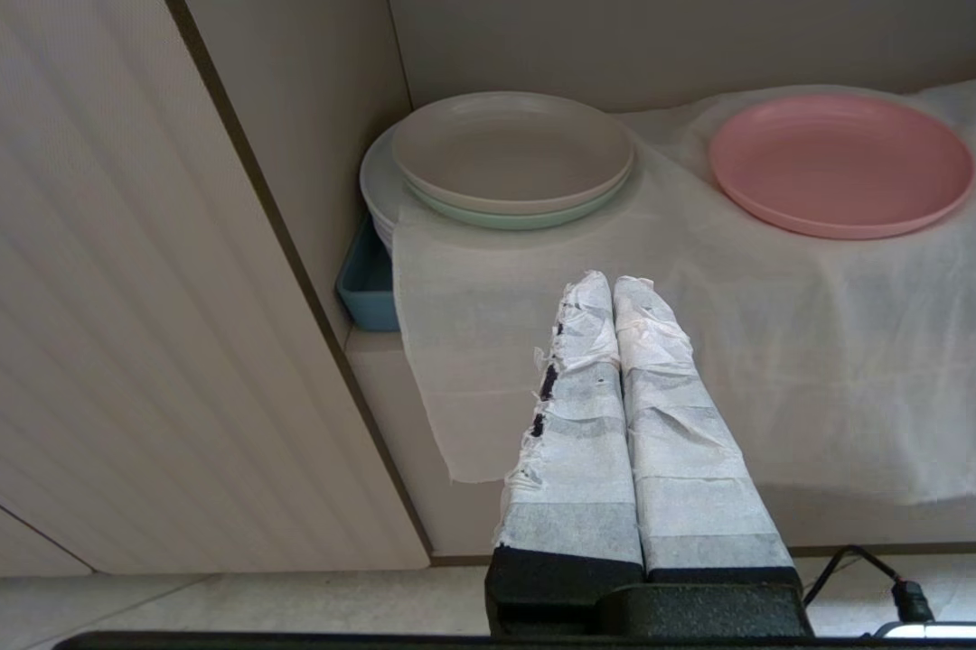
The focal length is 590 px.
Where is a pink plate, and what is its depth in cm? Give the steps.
Pixel: (839, 165)
Endpoints: (712, 167), (973, 167)
Span in the image = 973 - 712 = 261 px
Real span ≈ 20.0 cm
Depth = focal length × real span / span in the image = 590 × 20.0 / 261 = 45.2 cm
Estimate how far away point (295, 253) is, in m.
0.376
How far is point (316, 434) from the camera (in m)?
0.495
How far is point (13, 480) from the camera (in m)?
0.567
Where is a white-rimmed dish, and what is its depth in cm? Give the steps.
Pixel: (502, 152)
Endpoints: (393, 153), (633, 153)
Span in the image = 633 - 393 = 240 px
Real span ≈ 19.8 cm
Depth = focal length × real span / span in the image = 590 × 19.8 / 240 = 48.7 cm
